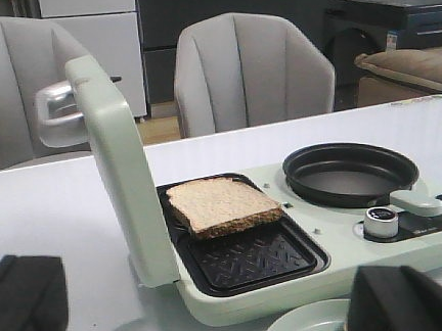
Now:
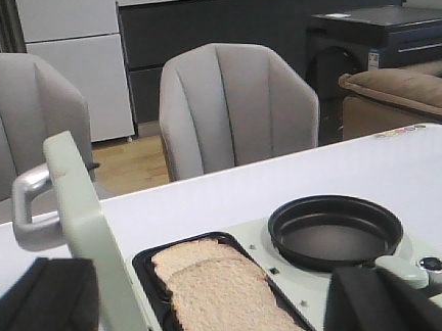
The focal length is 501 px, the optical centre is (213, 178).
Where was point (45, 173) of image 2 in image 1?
[67, 87]
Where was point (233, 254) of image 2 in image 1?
[248, 189]
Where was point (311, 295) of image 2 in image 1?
[324, 225]
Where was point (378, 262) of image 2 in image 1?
[392, 194]
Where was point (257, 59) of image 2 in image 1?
[274, 28]
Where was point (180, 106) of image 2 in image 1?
[196, 73]
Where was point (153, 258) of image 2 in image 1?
[168, 192]
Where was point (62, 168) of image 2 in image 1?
[85, 77]
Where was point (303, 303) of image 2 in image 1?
[316, 231]
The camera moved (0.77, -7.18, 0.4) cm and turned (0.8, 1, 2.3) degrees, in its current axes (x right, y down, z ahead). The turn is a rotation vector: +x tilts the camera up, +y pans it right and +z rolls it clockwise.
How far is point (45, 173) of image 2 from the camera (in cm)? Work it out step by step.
Same point in image 1: (67, 87)
Lens distortion: small
Without the rotation = (67, 87) rotated by (-0.8, -1, -2.3) degrees = (54, 100)
Parallax in y = 100 - 173 = -73 px
Pixels from centre = 100 - 178 = -78 px
Depth = (focal length * move down - pixels from centre * move ahead) / parallax = (501 * (-7.18) - (-78) * 0.4) / (-73) = (-3597.18 - (-31.2)) / (-73) = -3565.98 / (-73) = 48.8 cm
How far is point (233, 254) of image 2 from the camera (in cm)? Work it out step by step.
Same point in image 1: (248, 189)
Lens distortion: small
Without the rotation = (248, 189) rotated by (-0.8, -1, -2.3) degrees = (240, 195)
Parallax in y = 195 - 254 = -59 px
Pixels from centre = 195 - 178 = 17 px
Depth = (focal length * move down - pixels from centre * move ahead) / parallax = (501 * (-7.18) - 17 * 0.4) / (-59) = (-3597.18 - 6.8) / (-59) = -3603.98 / (-59) = 61.1 cm
